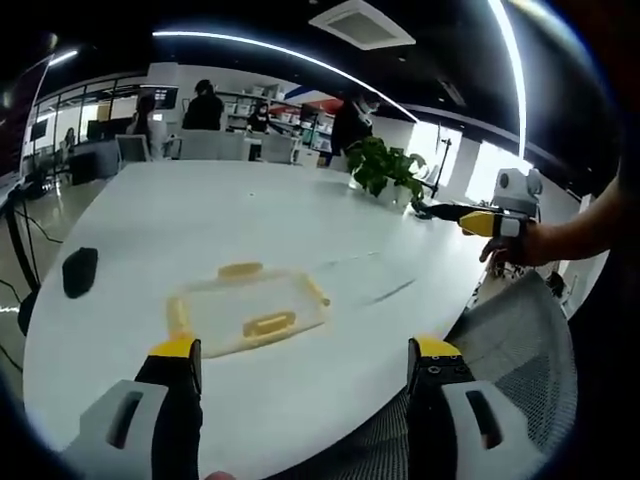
Q1. So how far away from us is the spot at pixel (x=471, y=183) in this picture? (in centimeters)
A1. 437.9 cm

Q2. How far from the camera would you say the spot at pixel (x=224, y=308) is? (in centimeters)
A2. 23.5 cm

Q3. Distance of the spot at pixel (x=295, y=357) relative to the spot at pixel (x=197, y=231)? (in centimeters)
A3. 30.1 cm

Q4. What's the camera's distance to the spot at pixel (x=197, y=231)? (in centimeters)
A4. 36.8 cm

